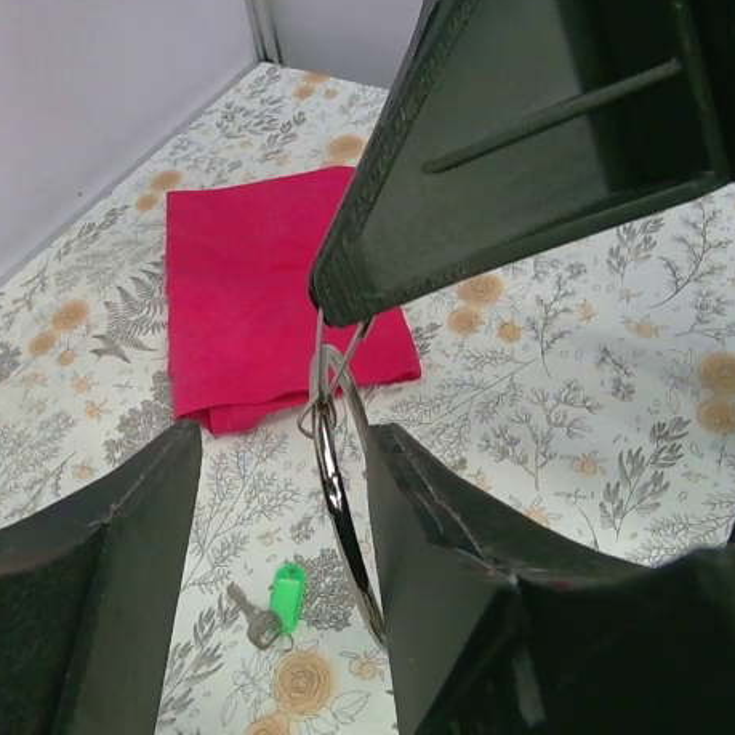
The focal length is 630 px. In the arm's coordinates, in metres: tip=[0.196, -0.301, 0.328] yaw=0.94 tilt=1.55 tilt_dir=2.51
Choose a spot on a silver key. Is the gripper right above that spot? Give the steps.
Silver key: at (265, 623)
Going straight down, the gripper lands at: (366, 693)
Error right in the image ≈ -0.066 m
Error up in the image ≈ 0.046 m
Image right, in the arm's axes = (cos(yaw), sin(yaw)) = (cos(0.94), sin(0.94)) = (0.590, 0.808)
Image up, in the arm's axes = (-sin(yaw), cos(yaw)) = (-0.808, 0.590)
Move = error right * image right + error up * image up = -0.066 * (0.590, 0.808) + 0.046 * (-0.808, 0.590) = (-0.076, -0.026) m
New position = tip + move = (0.196, -0.301) + (-0.076, -0.026) = (0.120, -0.327) m
Length of the move = sqrt((-0.076)^2 + (-0.026)^2) = 0.080 m
Lined up (within 0.02 m)? 0.080 >= 0.02, so no
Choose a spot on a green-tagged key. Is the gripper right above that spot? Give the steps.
Green-tagged key: at (289, 582)
Going straight down, the gripper lands at: (366, 693)
Error right in the image ≈ -0.049 m
Error up in the image ≈ 0.073 m
Image right, in the arm's axes = (cos(yaw), sin(yaw)) = (cos(0.94), sin(0.94)) = (0.590, 0.808)
Image up, in the arm's axes = (-sin(yaw), cos(yaw)) = (-0.808, 0.590)
Move = error right * image right + error up * image up = -0.049 * (0.590, 0.808) + 0.073 * (-0.808, 0.590) = (-0.088, 0.003) m
New position = tip + move = (0.196, -0.301) + (-0.088, 0.003) = (0.108, -0.298) m
Length of the move = sqrt((-0.088)^2 + 0.003^2) = 0.088 m
Lined up (within 0.02 m)? 0.088 >= 0.02, so no
